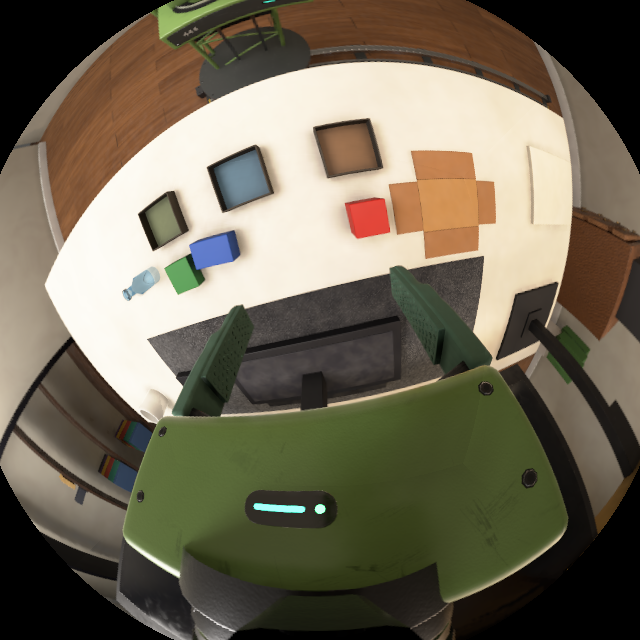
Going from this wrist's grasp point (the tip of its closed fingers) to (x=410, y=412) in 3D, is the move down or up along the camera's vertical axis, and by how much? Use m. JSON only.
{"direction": "down", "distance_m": 0.035}

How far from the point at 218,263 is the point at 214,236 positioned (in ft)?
0.159

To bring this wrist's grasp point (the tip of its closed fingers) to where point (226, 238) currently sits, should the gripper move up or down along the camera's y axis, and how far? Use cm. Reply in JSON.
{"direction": "up", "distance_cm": 11.9}

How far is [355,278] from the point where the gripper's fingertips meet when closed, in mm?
268

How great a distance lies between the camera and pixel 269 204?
1.033 feet

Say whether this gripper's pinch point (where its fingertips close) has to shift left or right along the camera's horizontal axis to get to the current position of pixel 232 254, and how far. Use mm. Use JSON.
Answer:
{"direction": "left", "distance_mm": 145}

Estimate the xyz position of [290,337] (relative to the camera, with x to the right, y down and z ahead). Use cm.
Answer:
(-6.6, 3.9, 47.0)

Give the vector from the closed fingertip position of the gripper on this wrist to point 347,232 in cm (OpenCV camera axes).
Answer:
(5.0, -13.8, 20.1)

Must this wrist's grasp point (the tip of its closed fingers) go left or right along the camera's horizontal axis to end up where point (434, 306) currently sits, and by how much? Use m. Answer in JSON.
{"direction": "right", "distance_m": 0.054}

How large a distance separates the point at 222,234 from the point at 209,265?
0.060 m

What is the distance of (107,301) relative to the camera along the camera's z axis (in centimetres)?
39.7

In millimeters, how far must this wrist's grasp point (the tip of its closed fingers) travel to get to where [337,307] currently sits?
286

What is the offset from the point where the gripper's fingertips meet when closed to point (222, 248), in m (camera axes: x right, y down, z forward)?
(-0.161, -0.105, 0.170)

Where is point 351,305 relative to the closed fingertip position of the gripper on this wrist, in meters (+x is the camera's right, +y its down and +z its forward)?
(0.066, -0.015, 0.281)

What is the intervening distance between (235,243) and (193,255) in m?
0.080

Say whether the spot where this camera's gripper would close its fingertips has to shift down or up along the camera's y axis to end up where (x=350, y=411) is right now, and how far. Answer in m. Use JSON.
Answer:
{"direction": "down", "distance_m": 0.036}

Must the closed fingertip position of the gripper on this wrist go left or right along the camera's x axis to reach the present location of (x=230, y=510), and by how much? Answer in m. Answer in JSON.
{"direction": "left", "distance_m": 0.017}

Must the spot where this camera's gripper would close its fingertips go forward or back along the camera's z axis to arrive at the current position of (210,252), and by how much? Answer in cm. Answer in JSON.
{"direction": "forward", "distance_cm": 17.2}

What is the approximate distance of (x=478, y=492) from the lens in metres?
0.021

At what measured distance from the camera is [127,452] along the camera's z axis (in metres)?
1.222
